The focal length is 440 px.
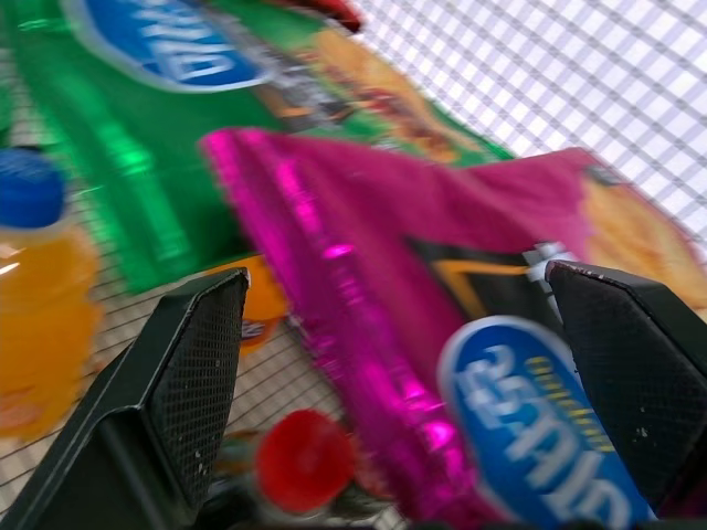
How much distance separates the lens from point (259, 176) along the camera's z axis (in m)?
0.091

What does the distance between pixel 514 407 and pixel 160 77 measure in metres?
0.116

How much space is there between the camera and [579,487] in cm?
9.0

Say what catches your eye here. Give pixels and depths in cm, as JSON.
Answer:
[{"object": "shiny magenta snack bag", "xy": [442, 320], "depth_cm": 9.8}]

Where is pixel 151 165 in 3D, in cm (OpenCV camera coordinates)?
(-3.8, -1.9, 8.5)

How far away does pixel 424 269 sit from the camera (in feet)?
0.344

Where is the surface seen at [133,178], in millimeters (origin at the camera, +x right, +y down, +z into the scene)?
(-40, -16, 81)

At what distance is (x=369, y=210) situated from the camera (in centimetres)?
10.4

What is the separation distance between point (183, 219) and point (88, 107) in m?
0.035

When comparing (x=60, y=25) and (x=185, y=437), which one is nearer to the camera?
(x=185, y=437)

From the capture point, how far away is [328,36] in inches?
8.37

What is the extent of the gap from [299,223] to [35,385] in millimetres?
172

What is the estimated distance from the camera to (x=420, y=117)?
198 millimetres

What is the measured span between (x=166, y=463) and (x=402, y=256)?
64mm

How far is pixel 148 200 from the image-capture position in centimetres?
7.9

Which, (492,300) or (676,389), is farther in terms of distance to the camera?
(492,300)

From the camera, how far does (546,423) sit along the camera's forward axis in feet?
0.315

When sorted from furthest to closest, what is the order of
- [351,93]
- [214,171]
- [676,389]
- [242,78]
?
[351,93] → [242,78] → [214,171] → [676,389]
